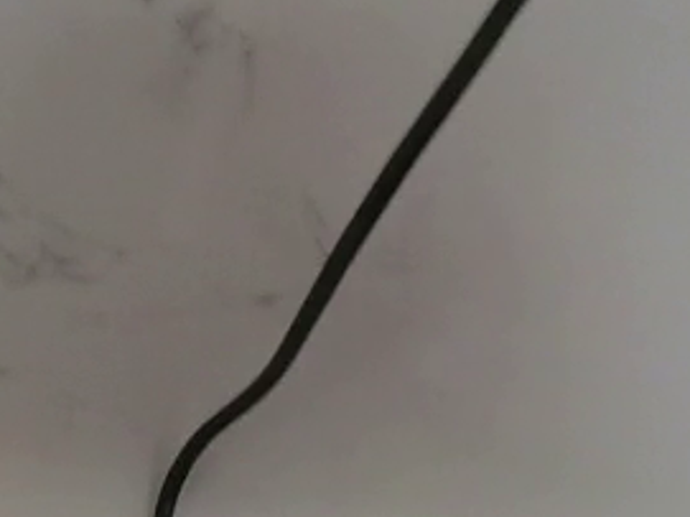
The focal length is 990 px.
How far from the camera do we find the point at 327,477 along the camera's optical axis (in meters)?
0.142

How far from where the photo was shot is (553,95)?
0.496 feet

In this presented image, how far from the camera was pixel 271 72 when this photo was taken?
14.4cm

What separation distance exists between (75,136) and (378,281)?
0.048 meters

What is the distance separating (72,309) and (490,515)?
67 mm

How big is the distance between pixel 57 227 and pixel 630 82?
0.087 metres

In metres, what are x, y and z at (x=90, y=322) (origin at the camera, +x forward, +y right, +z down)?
(0.137, -0.036, 0.009)

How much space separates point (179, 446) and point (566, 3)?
0.282 feet

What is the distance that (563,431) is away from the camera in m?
0.149

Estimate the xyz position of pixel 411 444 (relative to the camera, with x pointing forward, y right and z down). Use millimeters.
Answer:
(145, 9, 27)

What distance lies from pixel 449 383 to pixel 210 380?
0.114 feet

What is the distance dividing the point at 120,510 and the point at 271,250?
4.3 centimetres

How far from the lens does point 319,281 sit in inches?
5.64

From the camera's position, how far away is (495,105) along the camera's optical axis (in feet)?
0.490

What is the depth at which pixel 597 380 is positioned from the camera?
150 mm

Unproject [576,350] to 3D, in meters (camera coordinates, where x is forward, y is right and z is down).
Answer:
(0.150, 0.034, 0.014)

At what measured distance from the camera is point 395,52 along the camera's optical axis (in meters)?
0.147

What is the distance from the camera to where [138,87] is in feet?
0.460
